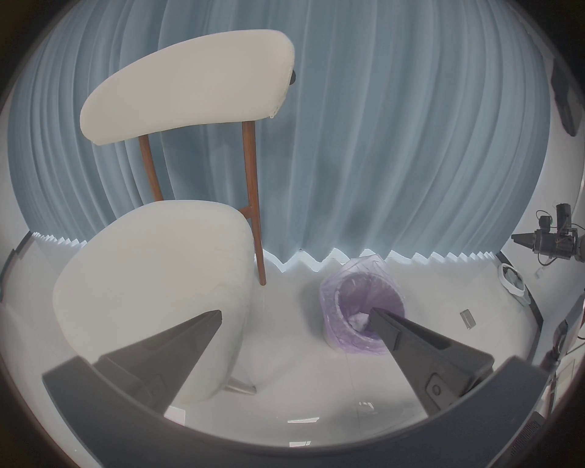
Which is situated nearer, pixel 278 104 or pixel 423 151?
pixel 278 104

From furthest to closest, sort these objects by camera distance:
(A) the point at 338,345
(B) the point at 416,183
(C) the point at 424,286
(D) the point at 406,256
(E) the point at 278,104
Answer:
(D) the point at 406,256 → (C) the point at 424,286 → (B) the point at 416,183 → (A) the point at 338,345 → (E) the point at 278,104

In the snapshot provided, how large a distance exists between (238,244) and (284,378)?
47.7 centimetres

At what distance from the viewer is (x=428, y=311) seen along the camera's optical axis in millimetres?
588

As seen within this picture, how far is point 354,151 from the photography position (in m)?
0.434

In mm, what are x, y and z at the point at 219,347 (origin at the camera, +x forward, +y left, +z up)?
(124, 71, -110)

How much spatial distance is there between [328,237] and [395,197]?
377mm

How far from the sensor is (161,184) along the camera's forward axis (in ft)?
1.351

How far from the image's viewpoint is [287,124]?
39.7 cm

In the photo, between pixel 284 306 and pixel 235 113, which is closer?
pixel 235 113

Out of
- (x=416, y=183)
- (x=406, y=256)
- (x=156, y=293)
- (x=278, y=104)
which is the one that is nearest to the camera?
(x=156, y=293)

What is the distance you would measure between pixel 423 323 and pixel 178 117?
1129mm

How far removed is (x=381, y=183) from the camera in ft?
1.819

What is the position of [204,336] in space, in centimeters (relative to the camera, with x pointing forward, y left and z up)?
(7.1, 4.9, -5.7)

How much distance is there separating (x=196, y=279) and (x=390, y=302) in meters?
0.525

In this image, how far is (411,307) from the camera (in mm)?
617

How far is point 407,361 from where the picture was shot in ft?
0.165

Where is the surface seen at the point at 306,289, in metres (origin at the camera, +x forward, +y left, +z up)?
(0.677, -0.061, -0.247)

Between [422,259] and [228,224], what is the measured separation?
1.190 meters

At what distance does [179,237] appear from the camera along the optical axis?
233mm

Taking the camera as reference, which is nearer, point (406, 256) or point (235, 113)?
point (235, 113)

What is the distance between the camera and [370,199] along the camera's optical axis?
2.007 feet

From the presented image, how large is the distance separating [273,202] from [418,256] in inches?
39.65
